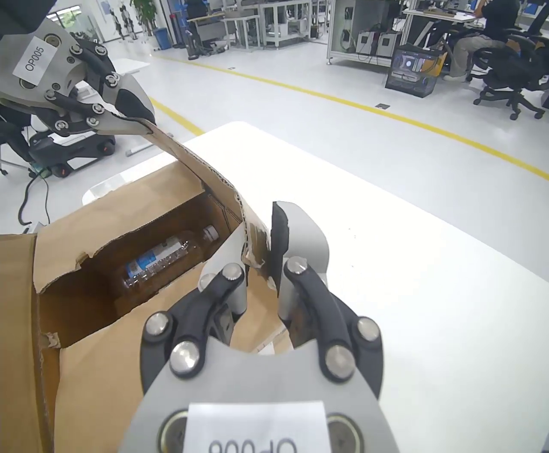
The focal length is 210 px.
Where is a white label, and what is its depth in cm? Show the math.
Location: (283, 427)
Endpoints: (186, 427), (327, 427)
Span in the image = 327 - 186 = 141 px
Physical span ≈ 3.4 cm
Depth = focal length × physical span / span in the image = 210 × 3.4 / 141 = 5.1 cm
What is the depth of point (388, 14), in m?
2.433
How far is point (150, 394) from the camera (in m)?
0.052
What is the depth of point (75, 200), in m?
1.547
